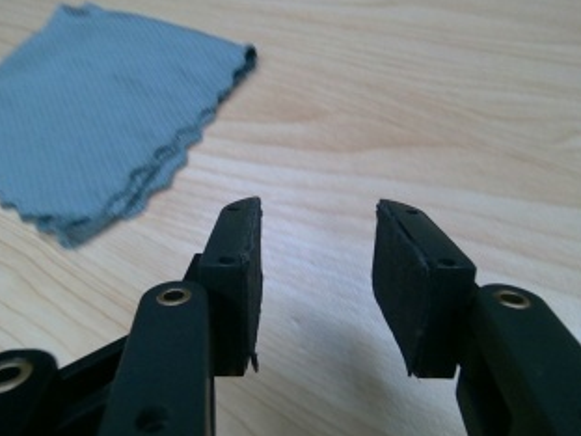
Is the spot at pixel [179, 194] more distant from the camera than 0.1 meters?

Yes

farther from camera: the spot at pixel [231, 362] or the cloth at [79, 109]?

the cloth at [79, 109]

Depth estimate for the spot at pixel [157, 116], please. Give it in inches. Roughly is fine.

7 inches from the camera.

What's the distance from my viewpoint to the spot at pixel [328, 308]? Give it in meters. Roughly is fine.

I'd estimate 0.13 meters.

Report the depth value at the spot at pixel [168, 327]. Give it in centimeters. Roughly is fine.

That's 6 centimeters.

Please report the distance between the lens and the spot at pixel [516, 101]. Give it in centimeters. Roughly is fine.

18 centimeters or so.

